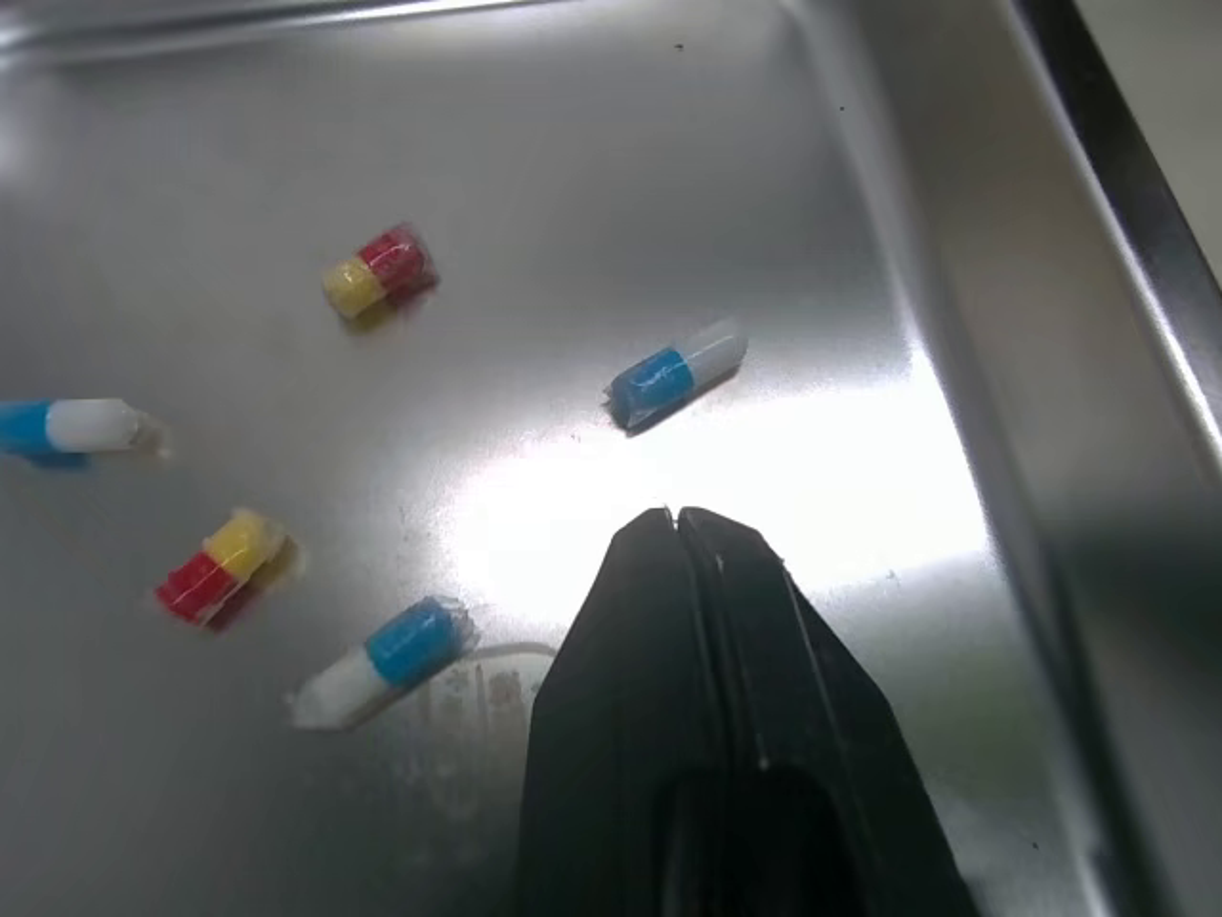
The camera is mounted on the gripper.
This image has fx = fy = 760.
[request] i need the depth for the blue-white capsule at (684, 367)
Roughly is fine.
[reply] 11 centimetres
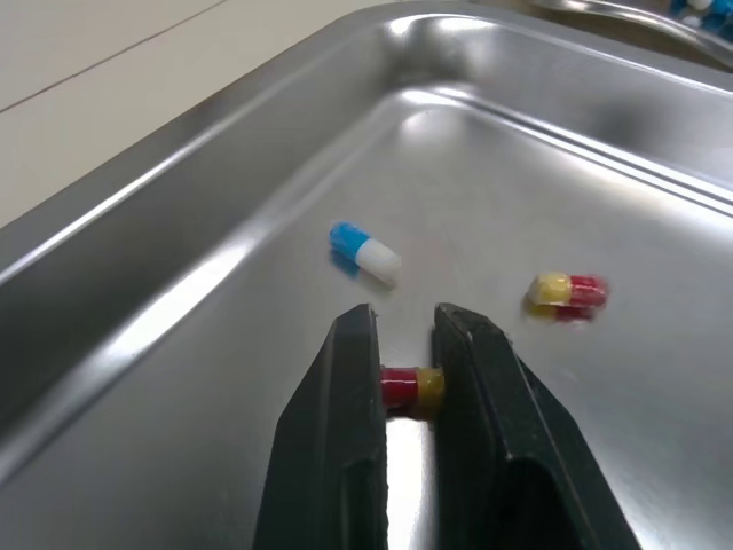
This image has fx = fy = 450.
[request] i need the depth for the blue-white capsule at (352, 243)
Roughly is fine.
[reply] 11 centimetres
